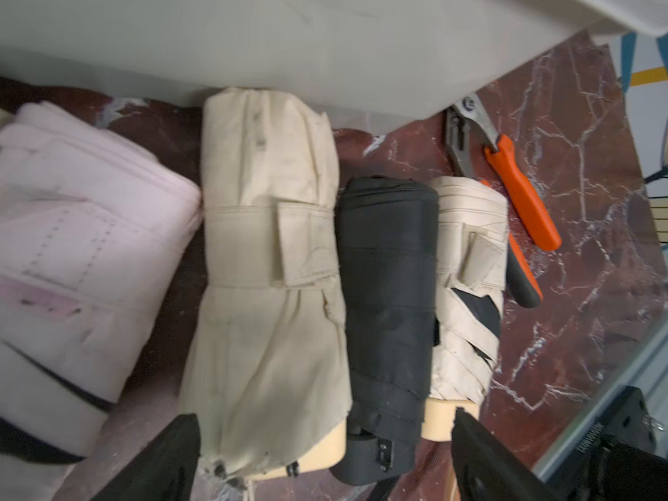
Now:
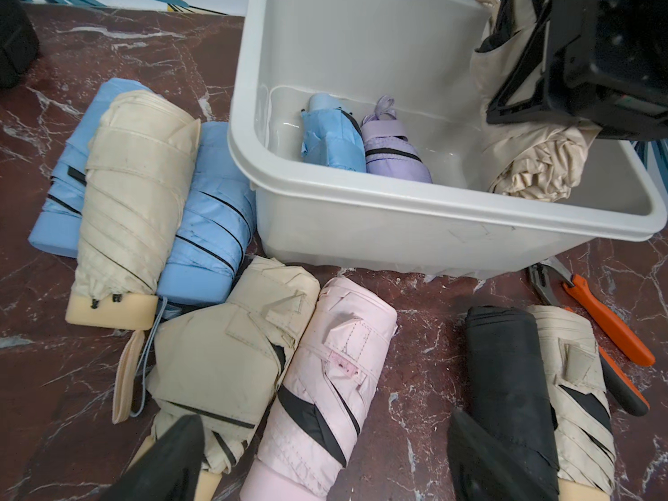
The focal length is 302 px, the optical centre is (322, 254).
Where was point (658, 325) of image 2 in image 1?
[570, 202]
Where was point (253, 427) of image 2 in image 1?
out of view
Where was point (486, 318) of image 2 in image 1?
[371, 195]
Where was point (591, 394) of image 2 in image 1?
[487, 295]
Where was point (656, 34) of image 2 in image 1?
out of view
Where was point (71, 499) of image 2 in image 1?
out of view
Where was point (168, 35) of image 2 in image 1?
out of view
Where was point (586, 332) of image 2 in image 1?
[499, 214]
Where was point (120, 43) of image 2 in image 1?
out of view
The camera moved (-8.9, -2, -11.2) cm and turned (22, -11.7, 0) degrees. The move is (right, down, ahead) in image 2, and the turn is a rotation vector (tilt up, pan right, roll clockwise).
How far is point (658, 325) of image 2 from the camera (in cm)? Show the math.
Match in image 1: (570, 202)
Lens distortion: small
With the camera's turn undone = (570, 202) rotated by (-22, 11.7, 0) degrees = (699, 321)
Parallax in x = 699 - 658 = 41 px
Pixels from centre = 699 - 322 = 377 px
Depth = (focal length × move right - pixels from centre × move ahead) / parallax = (302 × (-8.9) - 377 × (-11.2)) / 41 = (-2687.8 - (-4222.4)) / 41 = 1534.6 / 41 = 37.4 cm
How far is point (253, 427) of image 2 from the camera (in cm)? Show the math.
Match in image 1: out of view, so can't triangulate
Depth by eye ≈ 19.6 cm
